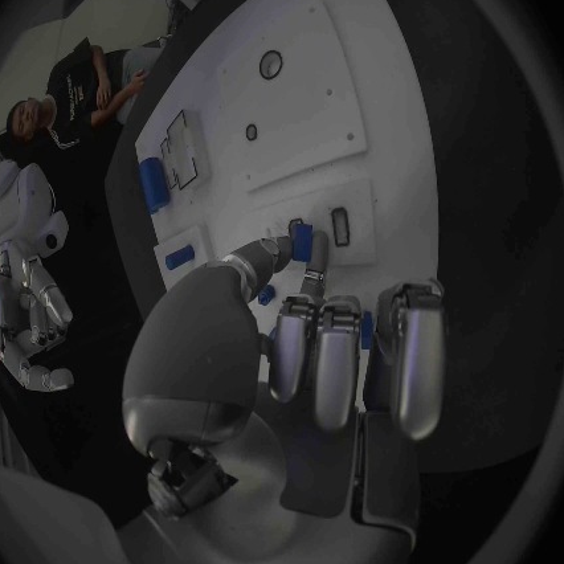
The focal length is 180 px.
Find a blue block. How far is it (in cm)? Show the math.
Pixel: (151, 174)
Endpoints: (148, 159), (160, 207)
Size in pixels = √((160 − 148)² + (207 − 159)²) = 49 px
Physical size ≈ 6.0 cm
Distance from the camera = focal length × physical size ÷ size in pixels = 180 × 6.0 ÷ 49 = 22.0 cm
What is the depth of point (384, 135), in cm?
9.5
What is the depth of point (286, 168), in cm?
13.6
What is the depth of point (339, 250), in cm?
13.5
